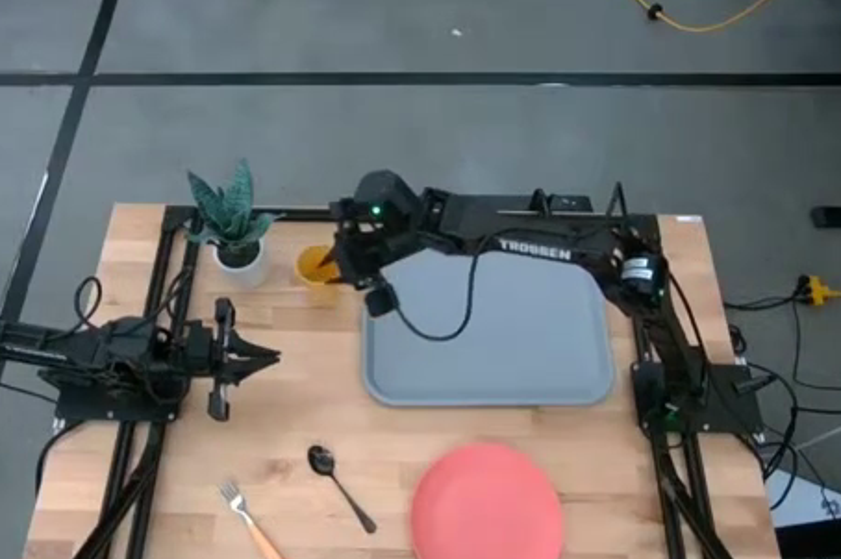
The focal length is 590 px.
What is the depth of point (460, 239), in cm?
76.4
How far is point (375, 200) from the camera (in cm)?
76.7
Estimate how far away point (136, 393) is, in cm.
92.1
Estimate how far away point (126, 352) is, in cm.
78.1
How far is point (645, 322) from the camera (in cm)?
80.9
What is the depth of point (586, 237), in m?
0.725
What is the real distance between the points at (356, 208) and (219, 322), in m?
0.272
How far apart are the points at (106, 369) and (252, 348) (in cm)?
20.8
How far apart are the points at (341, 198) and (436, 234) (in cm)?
17.5
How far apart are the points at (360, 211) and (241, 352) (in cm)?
27.9
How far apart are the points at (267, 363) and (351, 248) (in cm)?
22.0
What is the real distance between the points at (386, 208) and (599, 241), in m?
0.272
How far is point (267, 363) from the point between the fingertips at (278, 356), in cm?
2.0
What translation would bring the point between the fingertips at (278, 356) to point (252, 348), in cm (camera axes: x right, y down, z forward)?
-3.7, -1.2, -0.9
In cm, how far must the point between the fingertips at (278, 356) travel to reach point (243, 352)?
5.4
